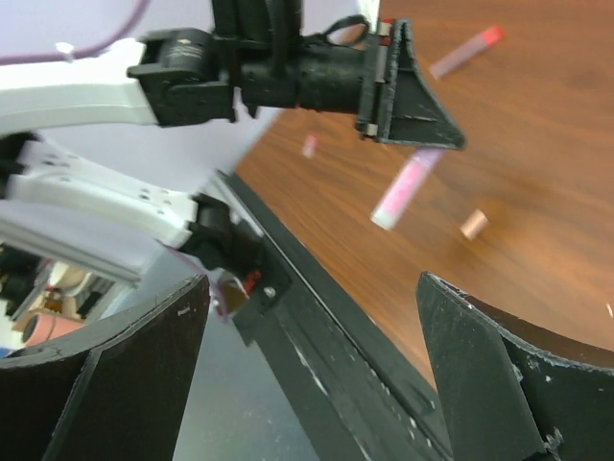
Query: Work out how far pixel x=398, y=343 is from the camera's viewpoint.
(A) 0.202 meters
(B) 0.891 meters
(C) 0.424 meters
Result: C
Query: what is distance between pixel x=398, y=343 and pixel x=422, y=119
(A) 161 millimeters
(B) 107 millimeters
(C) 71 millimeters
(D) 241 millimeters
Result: D
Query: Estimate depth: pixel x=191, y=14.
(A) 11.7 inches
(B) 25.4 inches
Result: B
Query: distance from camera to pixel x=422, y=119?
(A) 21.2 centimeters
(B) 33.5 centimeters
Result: B
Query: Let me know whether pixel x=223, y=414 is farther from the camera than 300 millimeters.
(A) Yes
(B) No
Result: A
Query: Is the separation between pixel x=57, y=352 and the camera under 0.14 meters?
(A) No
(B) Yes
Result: B
